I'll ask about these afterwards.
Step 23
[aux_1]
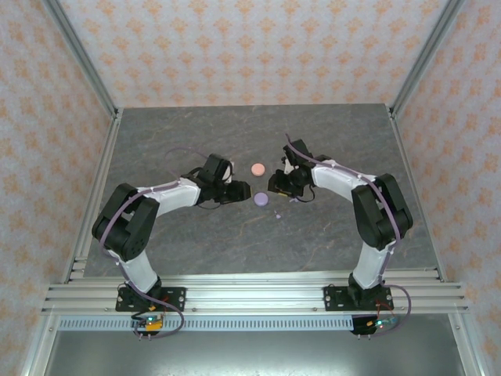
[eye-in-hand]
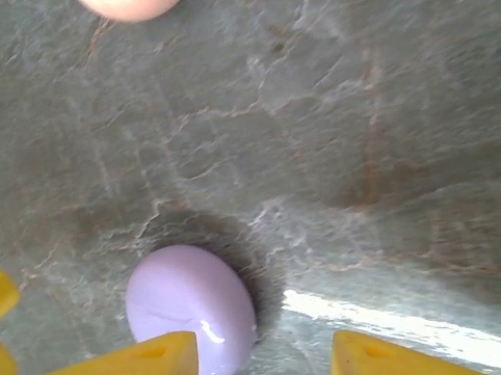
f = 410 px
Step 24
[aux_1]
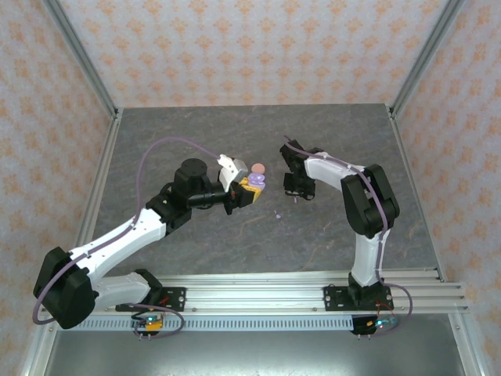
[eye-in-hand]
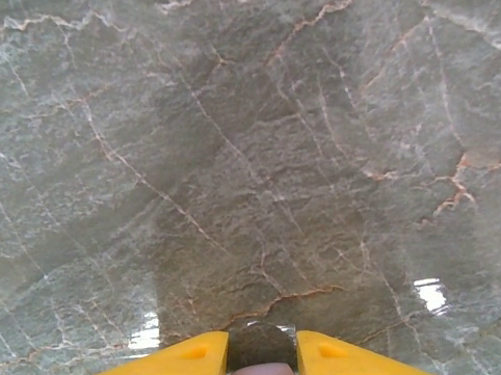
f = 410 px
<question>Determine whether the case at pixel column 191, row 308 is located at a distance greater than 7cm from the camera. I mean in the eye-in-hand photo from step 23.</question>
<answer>Yes.</answer>
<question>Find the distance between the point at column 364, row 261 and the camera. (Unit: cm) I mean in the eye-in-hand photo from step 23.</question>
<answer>11.5cm.</answer>
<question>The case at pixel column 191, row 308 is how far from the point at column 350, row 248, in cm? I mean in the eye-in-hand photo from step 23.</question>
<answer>5.2cm or so.</answer>
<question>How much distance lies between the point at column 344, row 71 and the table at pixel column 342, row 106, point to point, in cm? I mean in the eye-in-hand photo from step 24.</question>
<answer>roughly 0.6cm</answer>
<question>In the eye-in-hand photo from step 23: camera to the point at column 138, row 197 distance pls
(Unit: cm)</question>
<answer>It's roughly 15.5cm from the lens.</answer>
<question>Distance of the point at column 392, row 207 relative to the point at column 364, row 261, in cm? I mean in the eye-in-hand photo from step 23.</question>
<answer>The distance is about 1.8cm.</answer>
